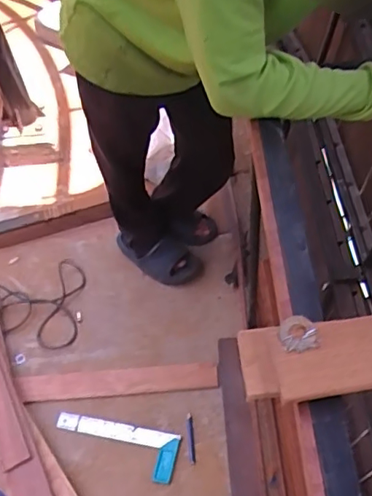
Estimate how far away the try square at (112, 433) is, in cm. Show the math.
Edge pixels: (56, 427), (176, 456)
Real span across the view: about 29.4 cm
Span in the image = sqrt((176 - 56)^2 + (456 - 427)^2) = 123 px
Focal length: about 540 px
Depth = focal length * real span / span in the image = 540 * 29.4 / 123 = 129.1 cm
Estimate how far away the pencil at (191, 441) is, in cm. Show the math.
Edge pixels: (189, 413), (192, 463)
Real span across the view: about 12.1 cm
Span in the image = sqrt((192 - 189)^2 + (463 - 413)^2) = 50 px
Depth = focal length * real span / span in the image = 540 * 12.1 / 50 = 130.7 cm
